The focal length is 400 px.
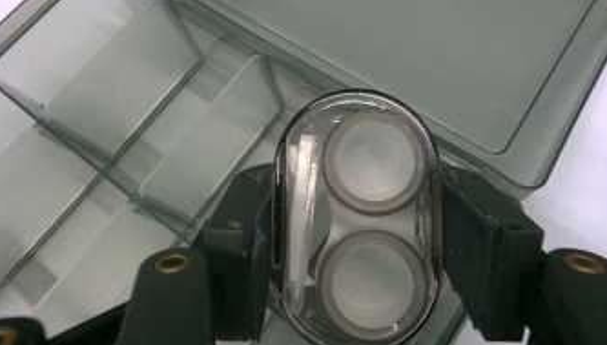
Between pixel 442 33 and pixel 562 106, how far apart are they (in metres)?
0.056

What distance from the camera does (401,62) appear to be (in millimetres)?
162

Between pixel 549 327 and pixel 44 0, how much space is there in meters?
0.201

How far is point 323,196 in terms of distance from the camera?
3.34 inches

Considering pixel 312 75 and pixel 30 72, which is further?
pixel 30 72

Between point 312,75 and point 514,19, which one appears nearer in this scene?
point 312,75

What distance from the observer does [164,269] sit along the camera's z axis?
6.3 cm

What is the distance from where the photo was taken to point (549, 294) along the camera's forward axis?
5.7 cm

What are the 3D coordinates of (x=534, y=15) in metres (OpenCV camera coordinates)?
(0.100, -0.067, 0.164)

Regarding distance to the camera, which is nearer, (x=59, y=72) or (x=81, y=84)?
(x=81, y=84)

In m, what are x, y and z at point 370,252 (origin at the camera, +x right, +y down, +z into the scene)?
(0.014, 0.017, 0.081)

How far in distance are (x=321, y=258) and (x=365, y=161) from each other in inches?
0.88

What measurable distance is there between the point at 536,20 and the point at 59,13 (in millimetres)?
201

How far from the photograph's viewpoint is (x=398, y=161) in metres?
0.083

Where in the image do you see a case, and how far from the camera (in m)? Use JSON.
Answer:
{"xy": [356, 221], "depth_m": 0.084}

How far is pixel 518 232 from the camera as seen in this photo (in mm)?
62

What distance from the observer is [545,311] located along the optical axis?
0.196 feet

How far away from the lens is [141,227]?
134mm
